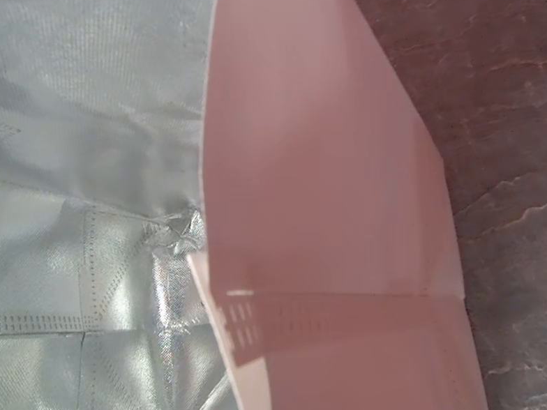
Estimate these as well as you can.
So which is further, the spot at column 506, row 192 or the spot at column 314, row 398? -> Farther: the spot at column 506, row 192
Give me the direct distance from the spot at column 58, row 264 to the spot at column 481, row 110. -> approx 301 millimeters
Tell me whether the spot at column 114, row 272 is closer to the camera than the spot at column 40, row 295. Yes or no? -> no
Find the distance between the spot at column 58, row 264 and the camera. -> Somewhere near 308 millimeters.
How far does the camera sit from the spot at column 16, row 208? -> Maybe 270 millimeters.
